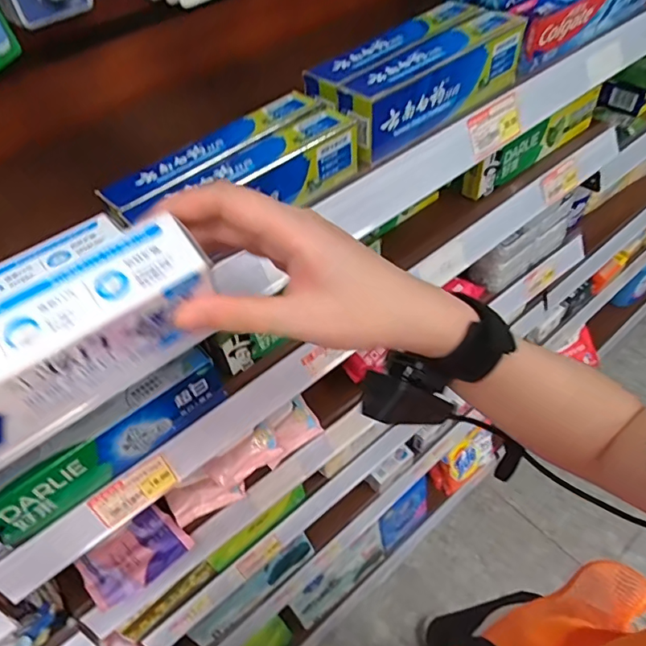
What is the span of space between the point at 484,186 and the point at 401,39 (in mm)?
213

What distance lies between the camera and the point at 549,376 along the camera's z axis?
333 mm

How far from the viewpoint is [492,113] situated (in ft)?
1.55

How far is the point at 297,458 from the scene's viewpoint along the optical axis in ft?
1.97

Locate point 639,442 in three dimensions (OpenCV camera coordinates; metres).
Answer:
(0.230, 0.087, 0.362)

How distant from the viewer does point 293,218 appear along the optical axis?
0.816 ft

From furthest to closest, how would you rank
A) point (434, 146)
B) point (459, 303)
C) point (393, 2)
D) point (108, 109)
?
point (393, 2)
point (108, 109)
point (434, 146)
point (459, 303)

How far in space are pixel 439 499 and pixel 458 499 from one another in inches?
4.35

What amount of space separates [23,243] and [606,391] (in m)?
0.53

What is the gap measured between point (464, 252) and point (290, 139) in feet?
0.93

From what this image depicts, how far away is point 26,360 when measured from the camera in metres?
0.21

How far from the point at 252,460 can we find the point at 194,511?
0.282ft

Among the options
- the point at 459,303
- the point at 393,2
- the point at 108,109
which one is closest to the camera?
the point at 459,303

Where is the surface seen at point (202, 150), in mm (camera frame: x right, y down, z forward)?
(-89, -126, 378)

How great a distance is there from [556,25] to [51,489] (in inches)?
23.44

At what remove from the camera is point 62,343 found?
0.21 m

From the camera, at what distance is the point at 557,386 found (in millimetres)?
338

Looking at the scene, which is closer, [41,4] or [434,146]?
[41,4]

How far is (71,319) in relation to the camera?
8.46 inches

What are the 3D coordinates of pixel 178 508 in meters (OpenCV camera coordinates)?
(-0.161, 0.208, 0.544)

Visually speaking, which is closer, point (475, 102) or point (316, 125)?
point (316, 125)

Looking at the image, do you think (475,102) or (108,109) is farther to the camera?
(108,109)

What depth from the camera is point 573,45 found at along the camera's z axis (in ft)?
1.68
